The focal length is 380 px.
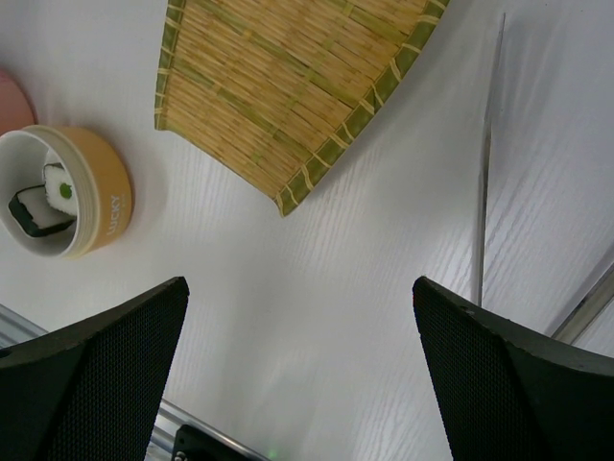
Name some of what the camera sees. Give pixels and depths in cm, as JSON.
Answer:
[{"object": "table", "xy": [317, 240], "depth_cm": 29.2}, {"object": "orange bowl", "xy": [96, 206], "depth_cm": 30.3}, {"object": "woven tray", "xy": [288, 77], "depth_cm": 25.2}]

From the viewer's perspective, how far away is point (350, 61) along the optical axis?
0.770ft

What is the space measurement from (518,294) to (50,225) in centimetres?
38.3

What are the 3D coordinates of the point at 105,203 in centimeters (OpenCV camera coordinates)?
(-16.7, -2.5, 30.8)

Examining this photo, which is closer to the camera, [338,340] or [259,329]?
[338,340]

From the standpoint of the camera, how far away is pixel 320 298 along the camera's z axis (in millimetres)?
305

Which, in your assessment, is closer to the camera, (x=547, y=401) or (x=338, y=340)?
(x=547, y=401)

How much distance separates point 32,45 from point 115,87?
0.327ft

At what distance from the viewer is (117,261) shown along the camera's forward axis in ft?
1.225

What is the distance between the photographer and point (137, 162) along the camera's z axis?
0.332 m

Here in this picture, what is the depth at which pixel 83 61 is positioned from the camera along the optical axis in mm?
324

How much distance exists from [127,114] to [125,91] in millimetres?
19

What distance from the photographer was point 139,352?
4.23 inches

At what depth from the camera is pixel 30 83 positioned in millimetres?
351

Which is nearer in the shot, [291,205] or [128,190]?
[291,205]

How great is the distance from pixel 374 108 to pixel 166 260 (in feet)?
0.779

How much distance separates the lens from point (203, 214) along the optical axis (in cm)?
32.2

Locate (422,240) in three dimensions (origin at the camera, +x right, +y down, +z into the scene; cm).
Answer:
(8.1, 0.5, 26.3)
